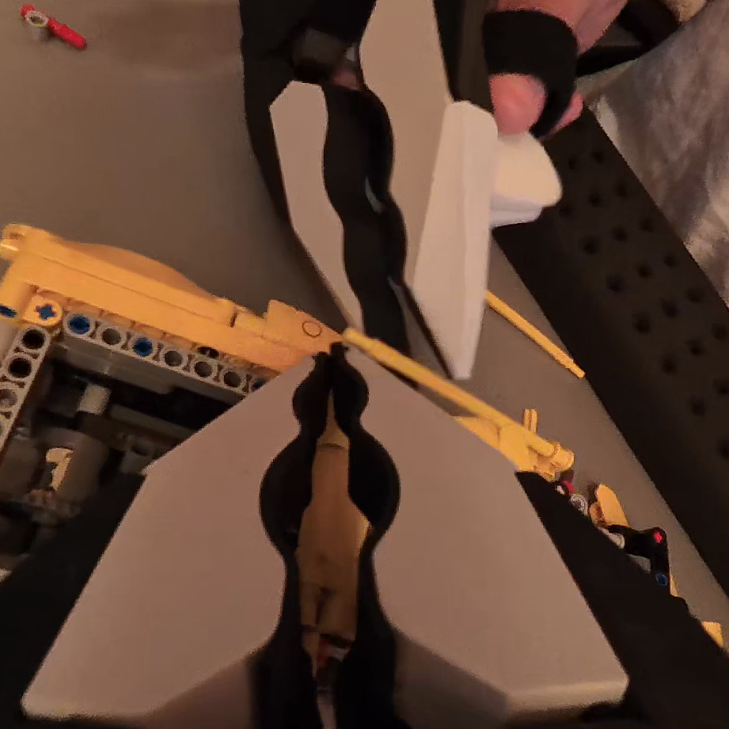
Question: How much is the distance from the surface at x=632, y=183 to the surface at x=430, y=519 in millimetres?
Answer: 302 mm

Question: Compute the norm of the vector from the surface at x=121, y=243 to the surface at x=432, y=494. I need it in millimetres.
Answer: 173 mm

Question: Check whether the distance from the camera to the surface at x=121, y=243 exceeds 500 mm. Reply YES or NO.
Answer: NO

